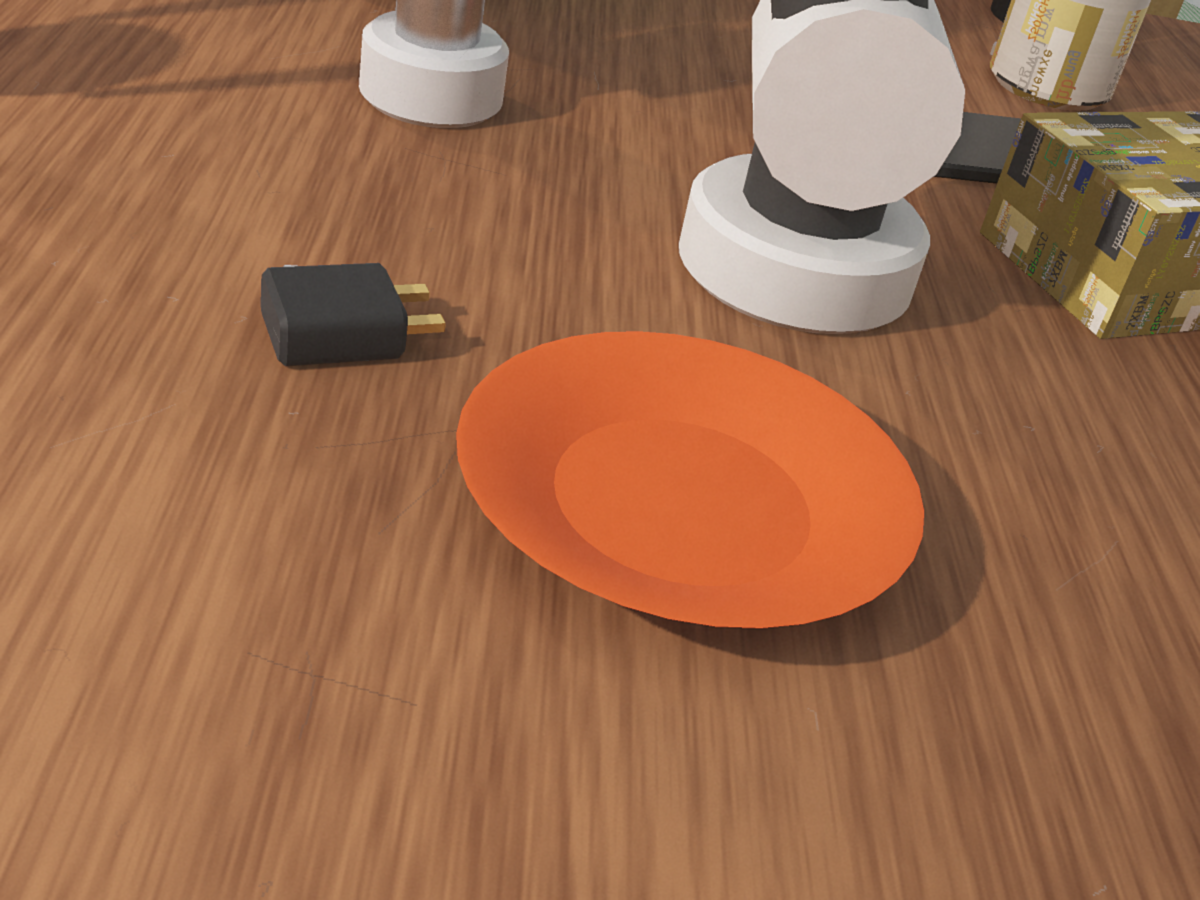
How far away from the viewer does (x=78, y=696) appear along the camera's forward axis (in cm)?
37.5

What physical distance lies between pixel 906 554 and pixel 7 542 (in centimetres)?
27.5

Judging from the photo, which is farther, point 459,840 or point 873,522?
point 873,522

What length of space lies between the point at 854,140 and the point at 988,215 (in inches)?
6.72

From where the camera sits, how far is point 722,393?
524 mm

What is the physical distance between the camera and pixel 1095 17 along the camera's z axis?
0.820 m

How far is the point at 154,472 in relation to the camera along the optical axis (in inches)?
17.83

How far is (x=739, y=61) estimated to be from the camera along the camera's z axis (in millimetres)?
835

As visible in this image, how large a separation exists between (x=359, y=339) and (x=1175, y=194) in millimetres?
358

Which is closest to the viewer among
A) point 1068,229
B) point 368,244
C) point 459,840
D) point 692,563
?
point 459,840

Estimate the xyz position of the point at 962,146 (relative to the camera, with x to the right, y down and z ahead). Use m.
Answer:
(0.196, -0.164, 0.764)

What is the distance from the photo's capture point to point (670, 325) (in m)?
0.579

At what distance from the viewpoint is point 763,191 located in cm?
59.1

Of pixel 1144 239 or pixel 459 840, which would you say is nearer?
pixel 459 840

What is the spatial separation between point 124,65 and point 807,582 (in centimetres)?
44.9

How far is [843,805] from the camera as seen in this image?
0.389 metres

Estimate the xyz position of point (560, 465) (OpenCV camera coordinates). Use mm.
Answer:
(-14, 5, 485)
